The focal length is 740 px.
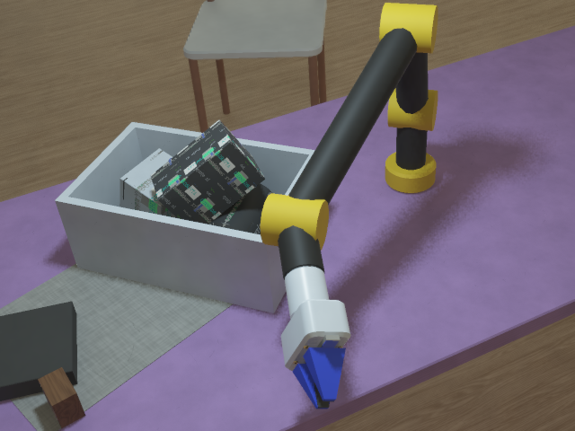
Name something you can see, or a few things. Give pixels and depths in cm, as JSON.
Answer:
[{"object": "block", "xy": [62, 397], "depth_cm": 81.4}, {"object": "box", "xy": [207, 176], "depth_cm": 93.8}]

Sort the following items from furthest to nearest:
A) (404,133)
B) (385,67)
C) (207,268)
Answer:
(404,133) > (207,268) > (385,67)

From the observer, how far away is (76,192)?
3.245 ft

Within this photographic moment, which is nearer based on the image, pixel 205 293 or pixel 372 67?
pixel 372 67

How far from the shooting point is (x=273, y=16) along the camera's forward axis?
2.464 m

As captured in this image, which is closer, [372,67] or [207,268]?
[372,67]

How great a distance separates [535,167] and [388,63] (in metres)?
0.396

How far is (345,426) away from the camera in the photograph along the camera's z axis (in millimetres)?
1740

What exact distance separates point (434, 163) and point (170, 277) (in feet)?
1.429

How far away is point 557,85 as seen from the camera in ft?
4.396

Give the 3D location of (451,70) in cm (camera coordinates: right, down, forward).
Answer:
(31.4, -27.8, 141.1)

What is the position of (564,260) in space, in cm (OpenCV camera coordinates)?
(37.1, 6.1, 98.6)

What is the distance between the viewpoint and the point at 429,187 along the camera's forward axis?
3.687ft

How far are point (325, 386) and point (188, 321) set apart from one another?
0.965ft

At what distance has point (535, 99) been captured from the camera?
1.309m

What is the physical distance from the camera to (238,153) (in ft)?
3.065

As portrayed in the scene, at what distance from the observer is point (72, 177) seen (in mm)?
2623

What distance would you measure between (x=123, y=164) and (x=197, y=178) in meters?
0.198
